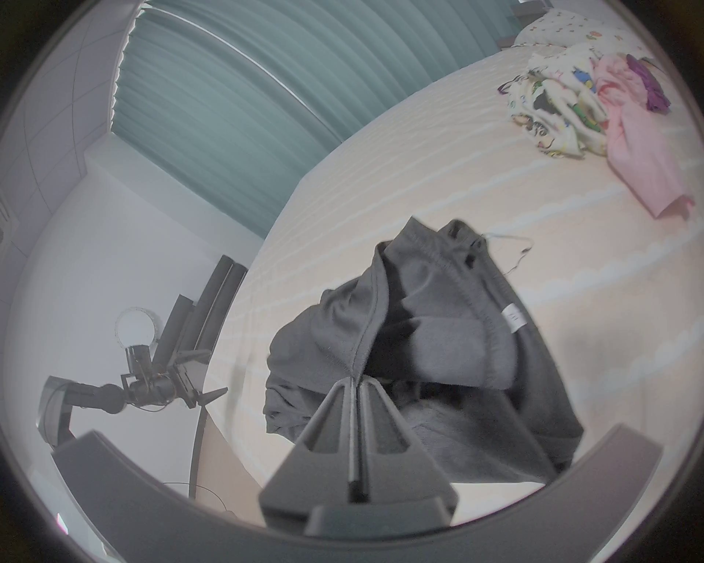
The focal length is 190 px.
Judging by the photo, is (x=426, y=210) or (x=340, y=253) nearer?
(x=426, y=210)

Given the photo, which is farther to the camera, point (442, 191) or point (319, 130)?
point (319, 130)

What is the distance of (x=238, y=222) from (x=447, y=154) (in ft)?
8.295

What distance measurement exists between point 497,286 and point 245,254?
2513 millimetres

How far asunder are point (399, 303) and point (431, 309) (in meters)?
0.027

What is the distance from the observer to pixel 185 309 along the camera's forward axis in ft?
5.119

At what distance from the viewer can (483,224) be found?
171 mm

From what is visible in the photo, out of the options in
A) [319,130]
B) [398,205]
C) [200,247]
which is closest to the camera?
[398,205]

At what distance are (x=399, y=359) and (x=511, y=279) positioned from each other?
11.4 cm

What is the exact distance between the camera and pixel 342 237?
36.1cm

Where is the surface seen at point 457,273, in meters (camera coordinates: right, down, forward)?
(0.085, -0.007, 0.139)

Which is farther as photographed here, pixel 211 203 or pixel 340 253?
pixel 211 203

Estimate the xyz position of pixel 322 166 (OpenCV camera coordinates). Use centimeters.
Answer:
(-16.8, -68.2, 100.6)

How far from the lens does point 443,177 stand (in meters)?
0.246

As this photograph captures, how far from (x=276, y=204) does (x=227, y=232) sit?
74.2cm

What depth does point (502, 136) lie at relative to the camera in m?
0.196

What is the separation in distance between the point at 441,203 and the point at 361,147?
0.619 m

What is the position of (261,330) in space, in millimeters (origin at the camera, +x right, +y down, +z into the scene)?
(-208, 112, 410)

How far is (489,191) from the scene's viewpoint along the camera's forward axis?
18.1cm

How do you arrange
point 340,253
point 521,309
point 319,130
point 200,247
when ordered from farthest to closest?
point 200,247, point 319,130, point 340,253, point 521,309

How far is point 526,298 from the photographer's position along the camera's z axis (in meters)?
0.115

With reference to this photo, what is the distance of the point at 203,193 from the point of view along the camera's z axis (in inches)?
68.68

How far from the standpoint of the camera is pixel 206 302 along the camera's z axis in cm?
171.5
